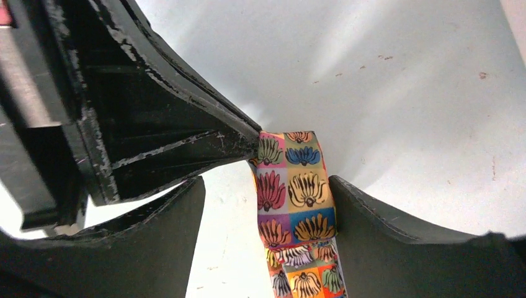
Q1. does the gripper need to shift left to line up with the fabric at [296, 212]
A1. No

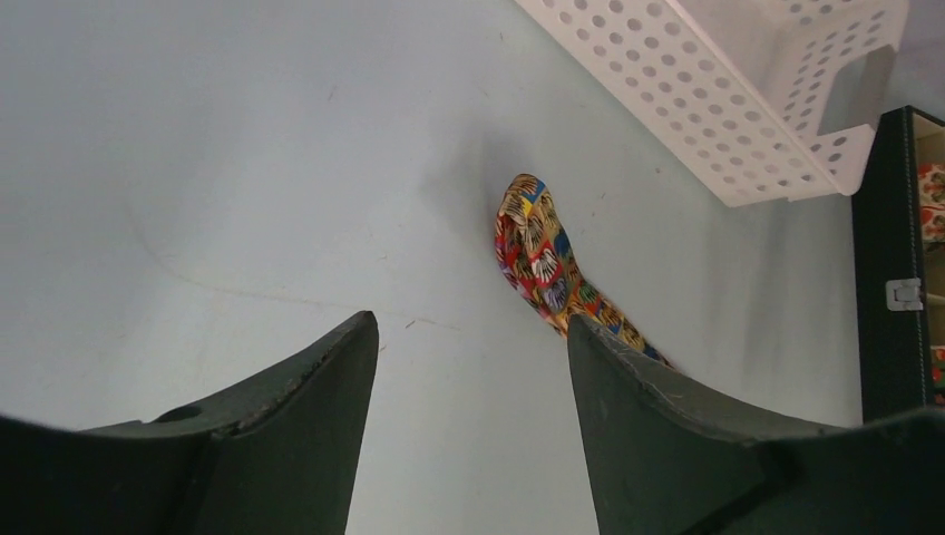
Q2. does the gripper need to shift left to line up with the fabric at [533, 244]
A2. No

